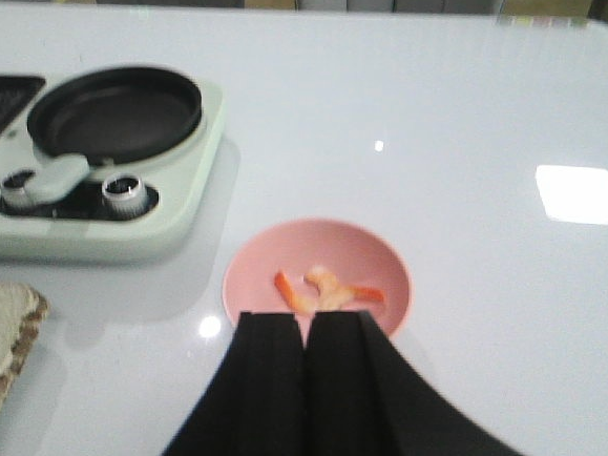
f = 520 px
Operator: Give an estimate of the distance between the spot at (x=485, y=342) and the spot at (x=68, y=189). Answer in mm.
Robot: It comes to 340 mm.
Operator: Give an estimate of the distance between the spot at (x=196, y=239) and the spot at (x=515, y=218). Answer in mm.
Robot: It comes to 302 mm.
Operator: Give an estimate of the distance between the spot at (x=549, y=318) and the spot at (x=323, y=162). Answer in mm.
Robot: It comes to 266 mm.
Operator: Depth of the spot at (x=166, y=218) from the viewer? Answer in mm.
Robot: About 419 mm from the camera.
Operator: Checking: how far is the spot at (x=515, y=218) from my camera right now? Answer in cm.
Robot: It's 49.8 cm away.
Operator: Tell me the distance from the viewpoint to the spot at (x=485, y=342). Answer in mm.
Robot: Maybe 405 mm.
